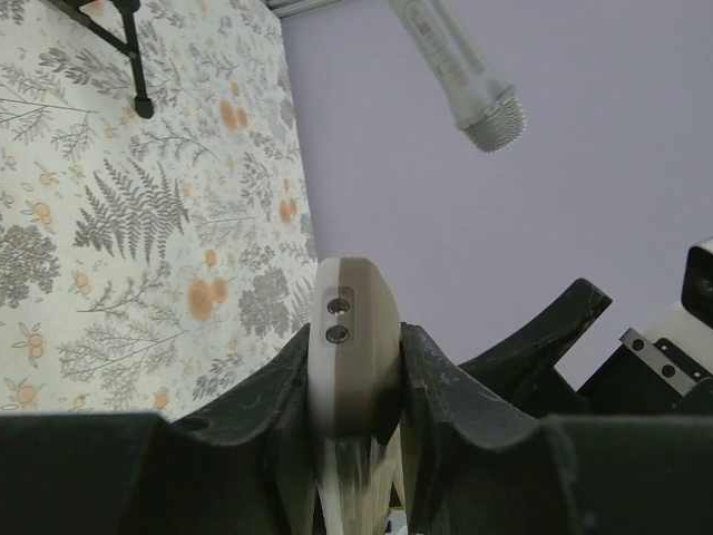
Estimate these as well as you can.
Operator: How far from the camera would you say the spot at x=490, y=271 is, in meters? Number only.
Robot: 0.823
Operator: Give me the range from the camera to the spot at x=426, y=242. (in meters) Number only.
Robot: 0.852
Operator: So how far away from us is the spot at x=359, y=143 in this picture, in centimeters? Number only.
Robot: 87.7
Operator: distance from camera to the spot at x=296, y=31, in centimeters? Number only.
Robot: 89.7
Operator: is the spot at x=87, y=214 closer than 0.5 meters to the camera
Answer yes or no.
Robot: yes
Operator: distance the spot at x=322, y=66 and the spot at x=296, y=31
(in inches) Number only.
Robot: 3.3
